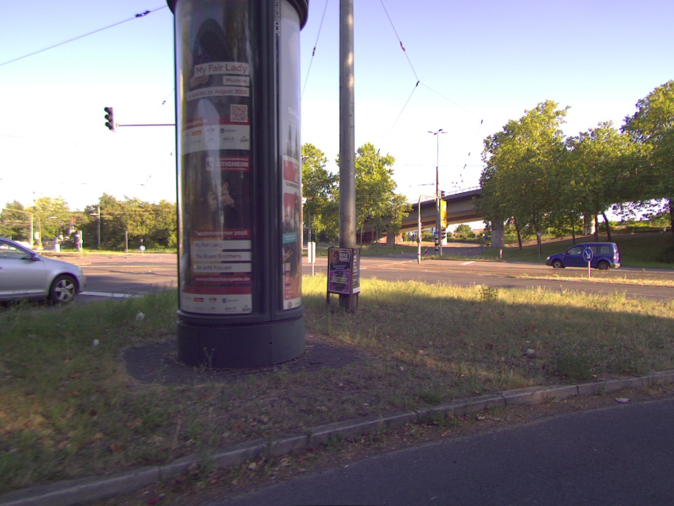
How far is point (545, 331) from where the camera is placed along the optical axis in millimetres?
6669

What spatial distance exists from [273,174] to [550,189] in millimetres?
44858

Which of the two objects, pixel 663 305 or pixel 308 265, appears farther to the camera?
pixel 308 265

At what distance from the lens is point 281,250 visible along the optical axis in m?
4.80

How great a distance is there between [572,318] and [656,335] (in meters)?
1.46

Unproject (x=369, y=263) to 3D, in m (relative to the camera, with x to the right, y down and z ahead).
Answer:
(2.32, 0.72, 29.62)

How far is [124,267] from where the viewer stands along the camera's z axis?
20.8 metres

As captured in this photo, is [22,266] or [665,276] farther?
[665,276]

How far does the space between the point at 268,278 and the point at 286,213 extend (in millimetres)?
777

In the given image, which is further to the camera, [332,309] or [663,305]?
[663,305]

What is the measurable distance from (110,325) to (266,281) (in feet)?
10.1

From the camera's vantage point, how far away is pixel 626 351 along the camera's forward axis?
490cm

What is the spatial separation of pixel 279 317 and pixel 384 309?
3915 millimetres

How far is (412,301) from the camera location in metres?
9.10

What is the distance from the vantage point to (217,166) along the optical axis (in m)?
4.42

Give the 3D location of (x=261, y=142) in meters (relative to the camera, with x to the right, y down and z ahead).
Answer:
(-0.83, -1.17, 4.57)

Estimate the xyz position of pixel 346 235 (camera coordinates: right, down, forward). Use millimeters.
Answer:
(182, -326, 8164)

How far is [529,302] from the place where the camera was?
9153mm

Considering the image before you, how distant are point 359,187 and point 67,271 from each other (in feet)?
191

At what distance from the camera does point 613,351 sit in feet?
17.8

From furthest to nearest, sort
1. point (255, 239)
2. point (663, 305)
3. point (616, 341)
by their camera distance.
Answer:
point (663, 305) → point (616, 341) → point (255, 239)

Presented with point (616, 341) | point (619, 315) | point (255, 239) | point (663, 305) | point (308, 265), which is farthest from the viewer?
point (308, 265)

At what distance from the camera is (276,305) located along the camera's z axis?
4643mm
